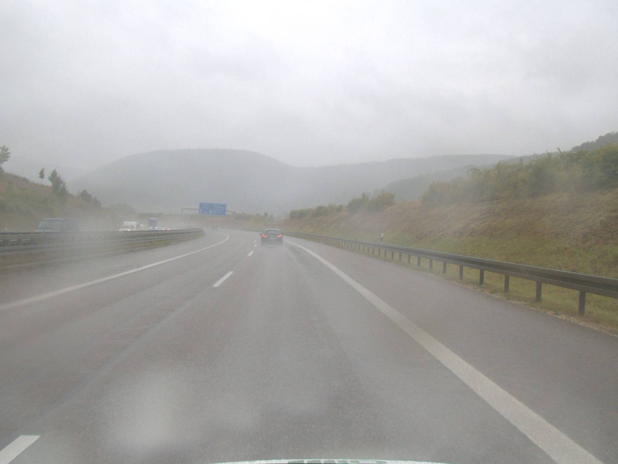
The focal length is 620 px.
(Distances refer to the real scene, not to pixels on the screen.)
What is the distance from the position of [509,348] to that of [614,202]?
17.8 metres

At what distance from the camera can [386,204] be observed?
80.0 meters

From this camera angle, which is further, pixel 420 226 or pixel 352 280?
pixel 420 226

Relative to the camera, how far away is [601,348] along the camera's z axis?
324 inches

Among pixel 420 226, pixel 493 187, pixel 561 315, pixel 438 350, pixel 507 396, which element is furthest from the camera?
pixel 420 226

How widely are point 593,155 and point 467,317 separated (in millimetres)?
19938

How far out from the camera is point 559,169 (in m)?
32.9

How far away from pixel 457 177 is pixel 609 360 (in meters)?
44.9

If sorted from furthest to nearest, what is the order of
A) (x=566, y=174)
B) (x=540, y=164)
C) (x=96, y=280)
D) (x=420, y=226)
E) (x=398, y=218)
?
1. (x=398, y=218)
2. (x=420, y=226)
3. (x=540, y=164)
4. (x=566, y=174)
5. (x=96, y=280)

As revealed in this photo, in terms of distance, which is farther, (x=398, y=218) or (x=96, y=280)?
(x=398, y=218)

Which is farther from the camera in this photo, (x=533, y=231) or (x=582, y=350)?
(x=533, y=231)

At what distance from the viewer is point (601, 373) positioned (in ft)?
22.3

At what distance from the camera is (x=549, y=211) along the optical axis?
28513mm

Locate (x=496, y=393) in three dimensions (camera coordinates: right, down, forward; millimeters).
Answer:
(1755, 1438, 5856)

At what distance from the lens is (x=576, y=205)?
85.3 ft

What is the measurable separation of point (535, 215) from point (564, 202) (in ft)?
4.63

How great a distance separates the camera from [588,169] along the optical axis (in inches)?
1087

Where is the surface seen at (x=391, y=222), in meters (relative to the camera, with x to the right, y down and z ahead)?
(8.35, -0.88, 63.40)

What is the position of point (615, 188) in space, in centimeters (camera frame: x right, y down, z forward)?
(1240, -166, 2529)

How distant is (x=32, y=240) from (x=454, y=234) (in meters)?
23.5

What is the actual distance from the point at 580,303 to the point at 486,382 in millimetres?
9252

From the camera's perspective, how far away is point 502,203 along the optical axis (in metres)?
37.6

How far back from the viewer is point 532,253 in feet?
78.3
